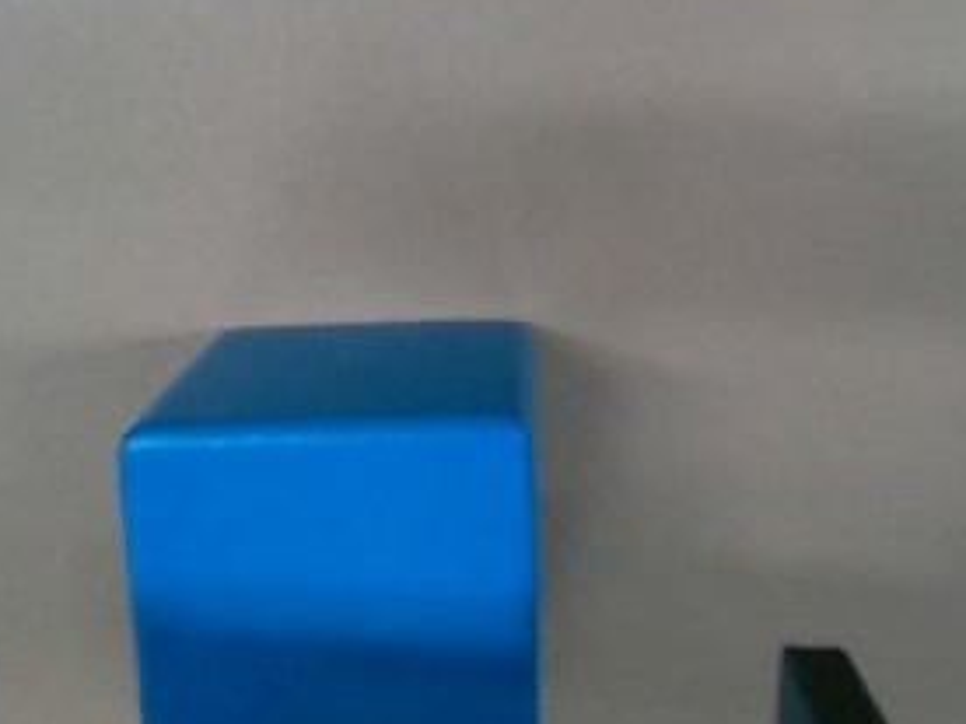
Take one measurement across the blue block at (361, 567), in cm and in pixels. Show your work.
Real size ~ 4.8 cm
Opposite edges: (129, 573), (538, 563)
Size in the image = sqrt((538 - 129)**2 + (573 - 563)**2) = 409 px
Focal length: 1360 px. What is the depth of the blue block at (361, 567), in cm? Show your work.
Distance = focal length * real size / size in the image = 1360 * 4.8 / 409 = 16.0 cm
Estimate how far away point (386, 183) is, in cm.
20.4
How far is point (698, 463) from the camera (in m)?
0.209
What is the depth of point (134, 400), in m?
0.210
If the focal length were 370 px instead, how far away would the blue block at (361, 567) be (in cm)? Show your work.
Distance = focal length * real size / size in the image = 370 * 4.8 / 409 = 4.3 cm
